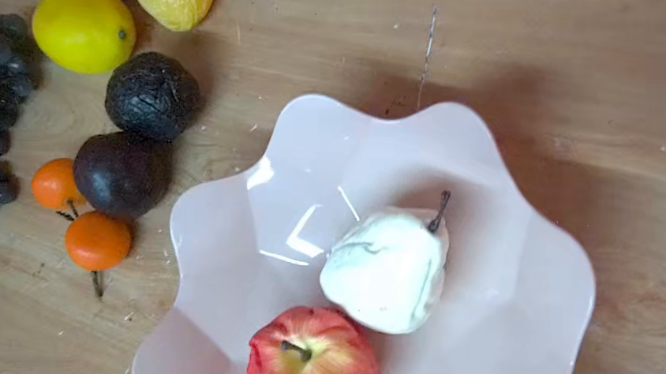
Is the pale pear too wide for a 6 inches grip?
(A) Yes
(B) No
(B) No
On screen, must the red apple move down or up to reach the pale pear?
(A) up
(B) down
(A) up
